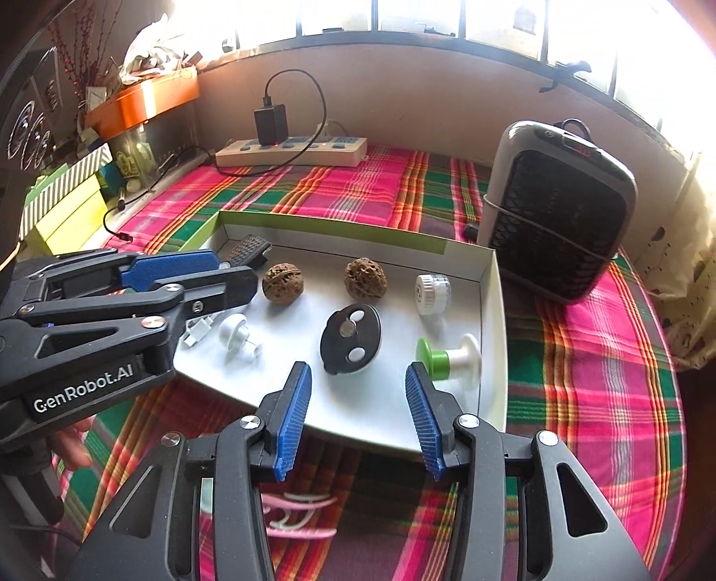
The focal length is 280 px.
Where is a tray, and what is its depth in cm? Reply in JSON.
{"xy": [364, 406], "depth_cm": 14.8}
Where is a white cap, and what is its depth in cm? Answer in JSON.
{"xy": [431, 287], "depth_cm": 17.0}
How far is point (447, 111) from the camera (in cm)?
35.4
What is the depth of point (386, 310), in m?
0.19
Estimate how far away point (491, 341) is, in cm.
15.4
